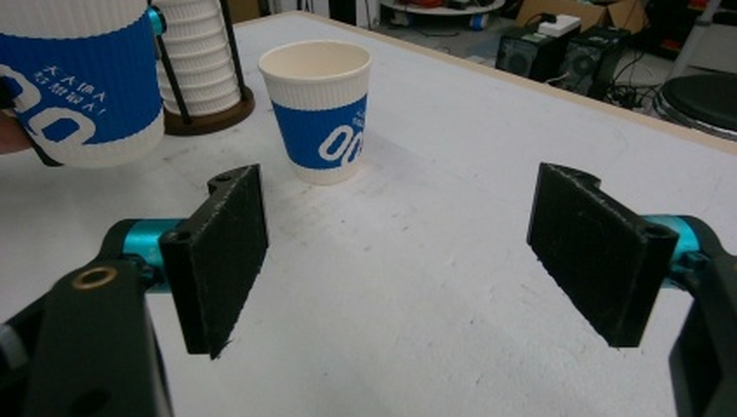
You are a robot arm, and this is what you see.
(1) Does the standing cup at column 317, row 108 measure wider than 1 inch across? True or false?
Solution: true
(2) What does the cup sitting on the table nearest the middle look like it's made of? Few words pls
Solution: Paper or cardboard
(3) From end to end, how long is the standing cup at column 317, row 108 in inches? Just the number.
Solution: 4
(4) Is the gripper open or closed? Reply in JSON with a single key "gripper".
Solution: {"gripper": "open"}
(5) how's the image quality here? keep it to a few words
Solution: A bit soft and grainy
